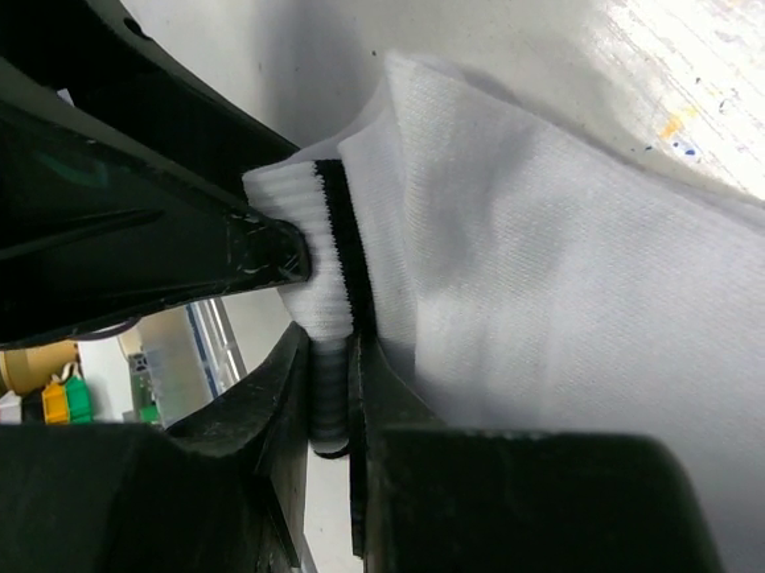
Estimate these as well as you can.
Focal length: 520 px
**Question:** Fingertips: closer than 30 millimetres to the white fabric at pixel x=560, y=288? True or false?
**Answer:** False.

